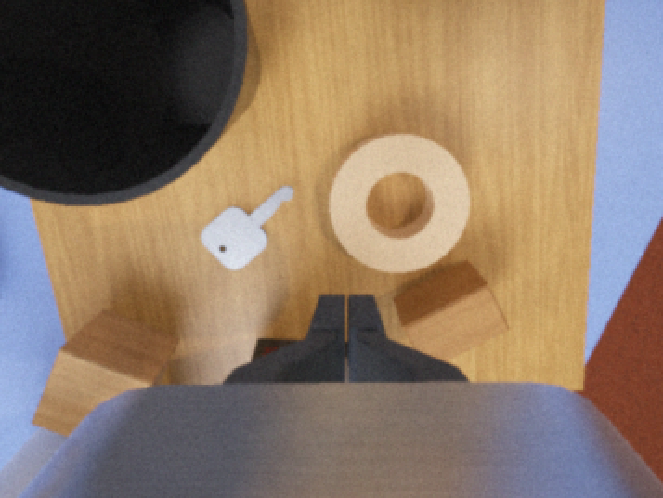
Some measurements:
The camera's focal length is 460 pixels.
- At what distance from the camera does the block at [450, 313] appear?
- 0.207 m.
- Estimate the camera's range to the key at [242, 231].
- 0.229 m.
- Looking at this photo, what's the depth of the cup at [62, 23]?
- 0.158 m.
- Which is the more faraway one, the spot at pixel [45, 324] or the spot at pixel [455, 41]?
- The spot at pixel [45, 324].
